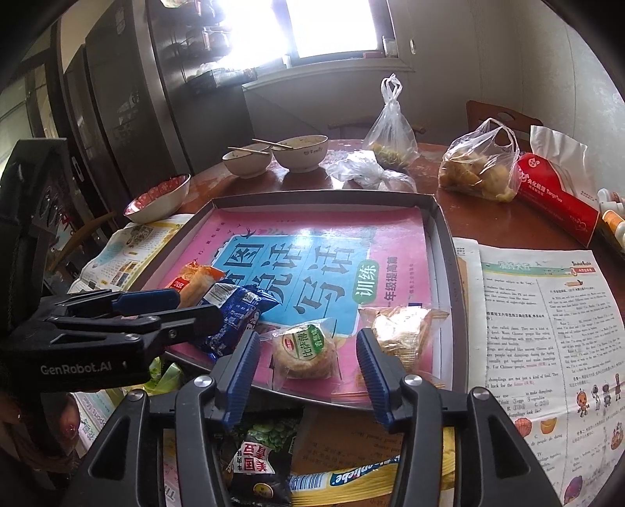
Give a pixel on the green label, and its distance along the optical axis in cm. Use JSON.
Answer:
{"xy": [305, 351], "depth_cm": 13.9}

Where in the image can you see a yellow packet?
(352, 484)

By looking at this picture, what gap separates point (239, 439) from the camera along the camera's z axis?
11.3 centimetres

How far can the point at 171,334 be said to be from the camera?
0.107 meters

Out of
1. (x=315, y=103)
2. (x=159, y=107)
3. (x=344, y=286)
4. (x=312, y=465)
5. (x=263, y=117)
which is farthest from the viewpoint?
(x=263, y=117)

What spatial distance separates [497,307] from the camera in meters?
0.165

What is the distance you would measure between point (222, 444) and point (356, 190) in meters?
0.276

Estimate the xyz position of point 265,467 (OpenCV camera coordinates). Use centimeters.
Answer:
(-2.3, 10.2, 9.4)

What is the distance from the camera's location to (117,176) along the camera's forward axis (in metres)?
0.892

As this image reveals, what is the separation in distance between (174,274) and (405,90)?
49.03 inches

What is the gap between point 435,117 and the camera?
35.10 inches

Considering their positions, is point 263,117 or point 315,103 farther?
point 263,117

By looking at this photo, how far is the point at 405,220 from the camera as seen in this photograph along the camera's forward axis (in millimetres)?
242

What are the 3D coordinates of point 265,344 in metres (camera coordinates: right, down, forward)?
(-0.034, 0.054, 0.172)

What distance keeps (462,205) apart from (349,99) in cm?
104.7

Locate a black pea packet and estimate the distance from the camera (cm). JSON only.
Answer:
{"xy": [266, 449], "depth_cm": 10.5}

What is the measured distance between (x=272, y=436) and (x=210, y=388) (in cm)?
6.7

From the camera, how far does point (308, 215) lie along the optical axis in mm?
291

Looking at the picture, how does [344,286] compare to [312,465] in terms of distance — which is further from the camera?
[344,286]

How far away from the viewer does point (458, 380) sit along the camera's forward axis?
10.8cm
